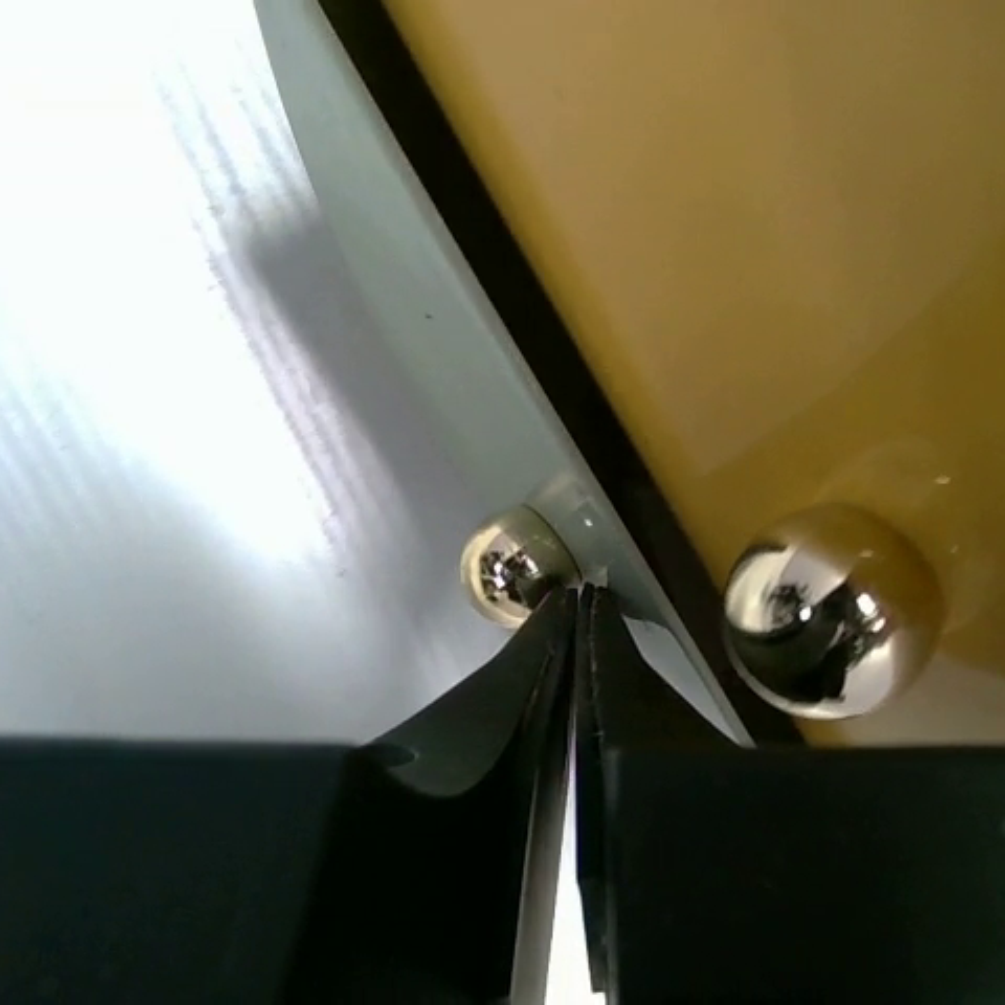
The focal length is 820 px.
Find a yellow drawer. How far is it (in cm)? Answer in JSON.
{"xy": [779, 231], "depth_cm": 8.5}
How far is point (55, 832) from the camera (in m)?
0.032
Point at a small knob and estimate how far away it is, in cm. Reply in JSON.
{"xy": [511, 570], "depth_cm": 14.9}
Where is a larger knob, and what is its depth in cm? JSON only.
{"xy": [832, 608], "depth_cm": 8.8}
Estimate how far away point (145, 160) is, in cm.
17.7
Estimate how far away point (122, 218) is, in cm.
17.6
